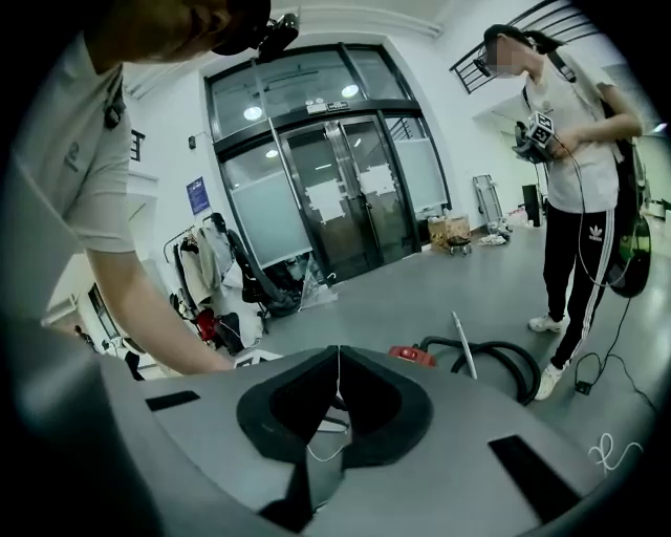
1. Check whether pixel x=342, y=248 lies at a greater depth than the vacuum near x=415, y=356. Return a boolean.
true
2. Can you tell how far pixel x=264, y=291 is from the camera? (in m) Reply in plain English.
It's 1.81 meters away.
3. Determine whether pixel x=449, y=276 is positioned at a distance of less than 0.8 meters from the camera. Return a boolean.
false
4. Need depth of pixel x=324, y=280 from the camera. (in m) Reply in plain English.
Its depth is about 2.41 meters.
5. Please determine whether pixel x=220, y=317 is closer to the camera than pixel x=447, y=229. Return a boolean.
true
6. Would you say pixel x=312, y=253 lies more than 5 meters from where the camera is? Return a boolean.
false
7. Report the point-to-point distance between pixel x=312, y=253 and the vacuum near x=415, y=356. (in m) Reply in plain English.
About 2.06 meters apart.
